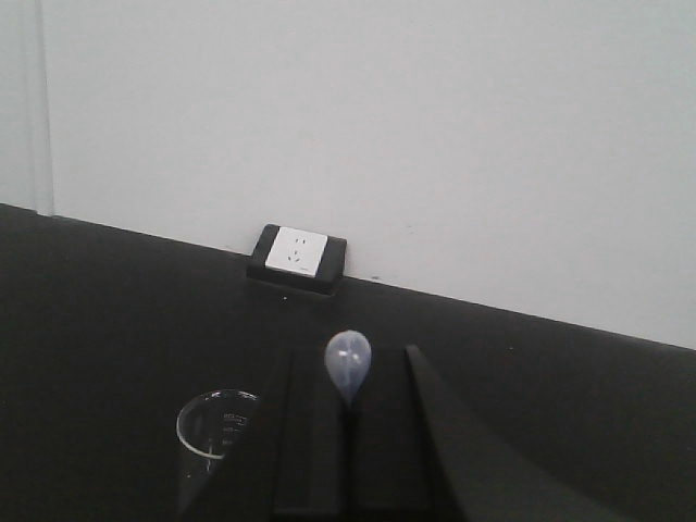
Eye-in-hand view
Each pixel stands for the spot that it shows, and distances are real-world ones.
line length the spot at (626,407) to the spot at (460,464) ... 72.8 centimeters
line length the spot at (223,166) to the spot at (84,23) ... 32.6 centimeters
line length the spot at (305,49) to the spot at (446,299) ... 47.1 centimeters
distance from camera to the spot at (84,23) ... 90.1 centimeters
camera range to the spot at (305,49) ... 84.3 centimeters
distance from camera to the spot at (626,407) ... 69.2 centimeters
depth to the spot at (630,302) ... 87.4 centimeters
